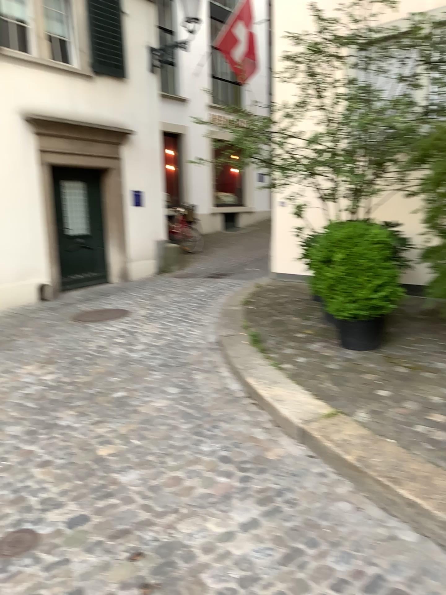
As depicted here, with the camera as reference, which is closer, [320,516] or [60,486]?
[320,516]

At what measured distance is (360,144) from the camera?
3.64 m

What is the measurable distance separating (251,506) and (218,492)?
0.19m

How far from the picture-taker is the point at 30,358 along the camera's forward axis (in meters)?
4.64

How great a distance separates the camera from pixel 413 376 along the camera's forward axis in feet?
11.7

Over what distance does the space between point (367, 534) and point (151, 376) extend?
2297 millimetres

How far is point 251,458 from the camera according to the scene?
2.82 metres

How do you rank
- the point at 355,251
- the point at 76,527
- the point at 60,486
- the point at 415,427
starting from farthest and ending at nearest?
the point at 355,251
the point at 415,427
the point at 60,486
the point at 76,527

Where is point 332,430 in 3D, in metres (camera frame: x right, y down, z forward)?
(0.63, 0.78, 2.90)

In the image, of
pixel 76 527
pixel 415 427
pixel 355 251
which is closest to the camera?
pixel 76 527

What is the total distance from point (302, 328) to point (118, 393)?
77.4 inches

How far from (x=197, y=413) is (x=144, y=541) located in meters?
1.28

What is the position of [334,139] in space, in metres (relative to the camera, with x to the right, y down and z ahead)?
(0.82, -1.16, 3.67)

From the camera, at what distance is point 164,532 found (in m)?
2.21

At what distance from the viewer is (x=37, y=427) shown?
127 inches

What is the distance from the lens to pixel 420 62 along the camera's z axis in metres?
4.12

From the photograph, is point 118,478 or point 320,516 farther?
point 118,478

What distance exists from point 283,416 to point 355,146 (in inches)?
79.4

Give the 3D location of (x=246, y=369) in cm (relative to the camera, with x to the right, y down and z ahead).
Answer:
(18, 60, 402)

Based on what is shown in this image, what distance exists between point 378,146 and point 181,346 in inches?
99.9

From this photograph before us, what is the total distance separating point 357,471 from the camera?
257 centimetres

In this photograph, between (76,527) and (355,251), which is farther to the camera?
(355,251)

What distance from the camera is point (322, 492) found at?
2.50 m
